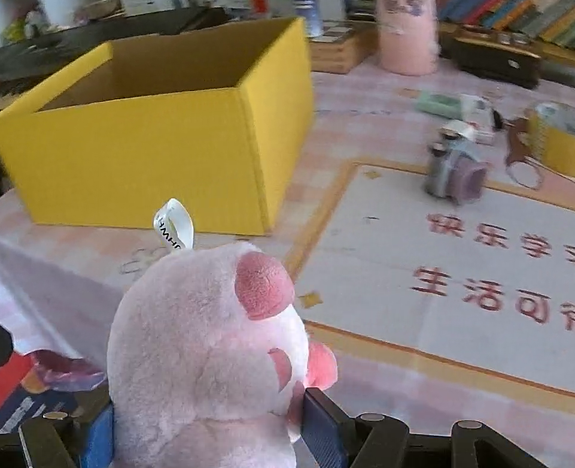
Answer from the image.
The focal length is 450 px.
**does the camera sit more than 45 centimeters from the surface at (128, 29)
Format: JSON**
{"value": true}

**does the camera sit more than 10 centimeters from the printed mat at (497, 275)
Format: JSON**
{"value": true}

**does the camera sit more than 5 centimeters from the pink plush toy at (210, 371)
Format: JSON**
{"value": true}

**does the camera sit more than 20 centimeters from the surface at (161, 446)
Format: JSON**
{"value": false}

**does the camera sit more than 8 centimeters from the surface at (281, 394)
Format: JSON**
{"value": true}

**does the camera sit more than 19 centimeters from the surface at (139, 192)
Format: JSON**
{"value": true}

